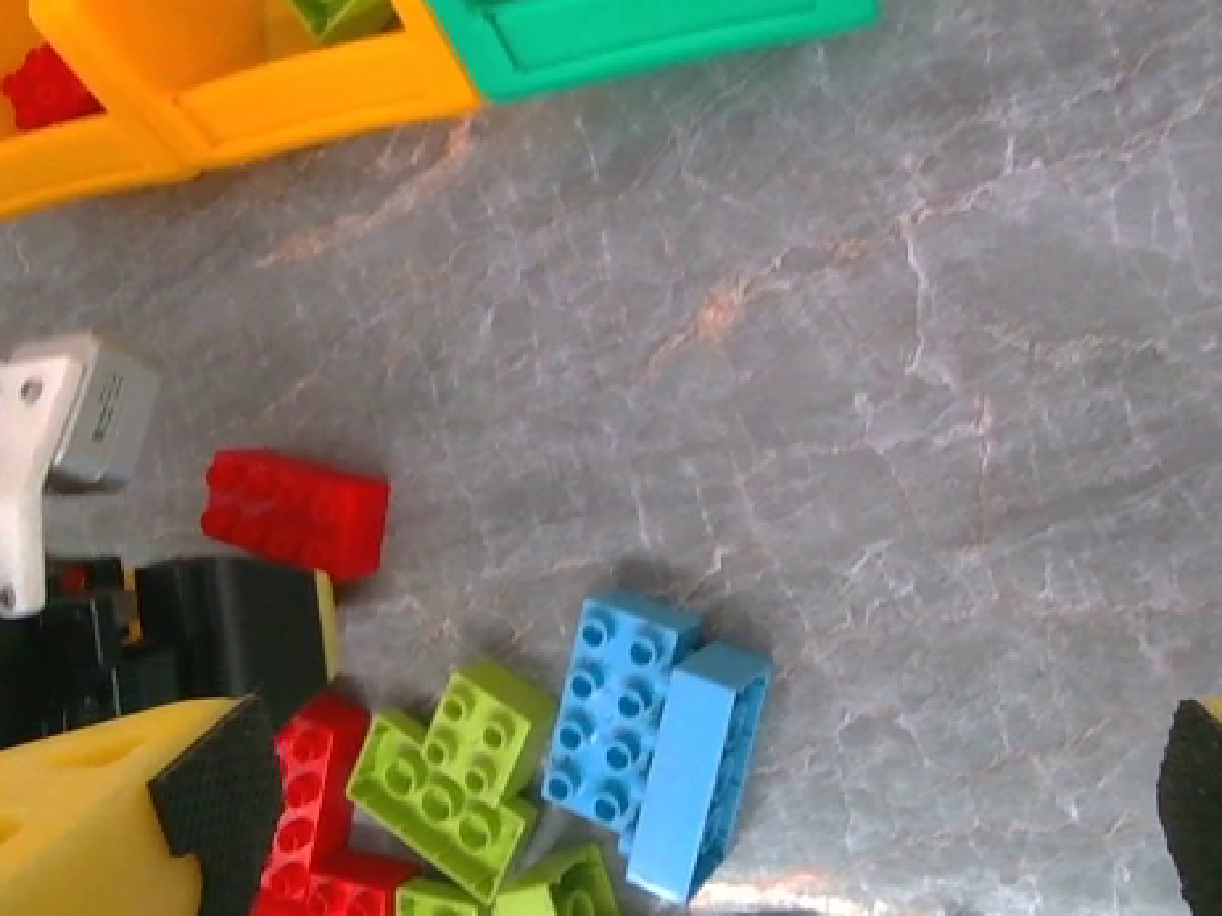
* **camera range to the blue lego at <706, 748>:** 280 millimetres
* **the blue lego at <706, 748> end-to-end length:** 69 millimetres
